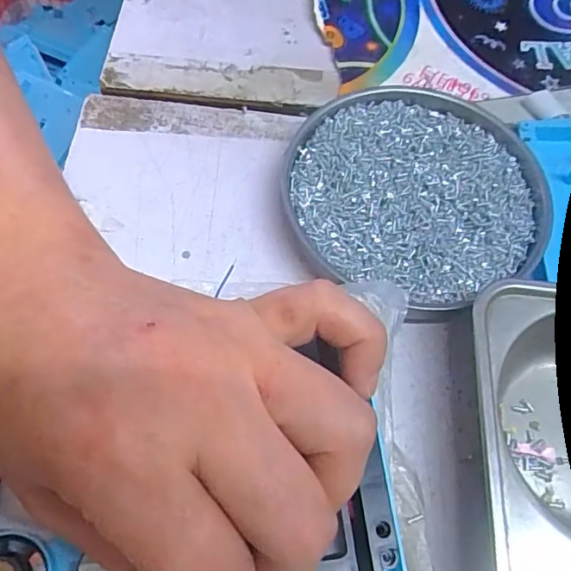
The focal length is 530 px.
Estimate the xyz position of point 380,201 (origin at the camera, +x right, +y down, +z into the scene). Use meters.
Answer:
(0.051, -0.045, 0.284)

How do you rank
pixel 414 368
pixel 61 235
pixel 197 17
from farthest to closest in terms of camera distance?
pixel 197 17 → pixel 414 368 → pixel 61 235

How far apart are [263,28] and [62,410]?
0.302 m

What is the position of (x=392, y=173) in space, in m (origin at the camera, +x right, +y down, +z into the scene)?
(0.059, -0.062, 0.297)

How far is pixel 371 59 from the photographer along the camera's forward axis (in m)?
0.336

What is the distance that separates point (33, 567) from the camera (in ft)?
0.577

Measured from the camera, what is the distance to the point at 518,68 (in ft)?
1.113

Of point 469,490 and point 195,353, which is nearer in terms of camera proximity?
point 195,353

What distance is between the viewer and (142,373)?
0.129 m

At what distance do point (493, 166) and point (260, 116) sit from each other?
0.454 feet

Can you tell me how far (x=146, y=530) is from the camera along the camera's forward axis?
4.69 inches

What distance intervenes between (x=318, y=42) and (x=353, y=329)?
0.832 feet

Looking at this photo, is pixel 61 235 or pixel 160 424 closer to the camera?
pixel 160 424

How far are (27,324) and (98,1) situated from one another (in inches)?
44.37

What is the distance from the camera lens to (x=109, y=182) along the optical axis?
296mm

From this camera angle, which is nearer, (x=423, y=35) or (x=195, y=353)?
(x=195, y=353)

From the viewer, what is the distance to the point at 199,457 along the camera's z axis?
12.4 centimetres

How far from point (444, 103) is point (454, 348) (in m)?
0.144

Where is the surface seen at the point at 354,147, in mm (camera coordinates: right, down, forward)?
(38, -77, 297)

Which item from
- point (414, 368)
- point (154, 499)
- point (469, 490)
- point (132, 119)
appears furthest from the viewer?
point (132, 119)

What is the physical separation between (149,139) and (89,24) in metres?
0.878

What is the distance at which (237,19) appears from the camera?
355mm

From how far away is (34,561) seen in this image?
177 mm
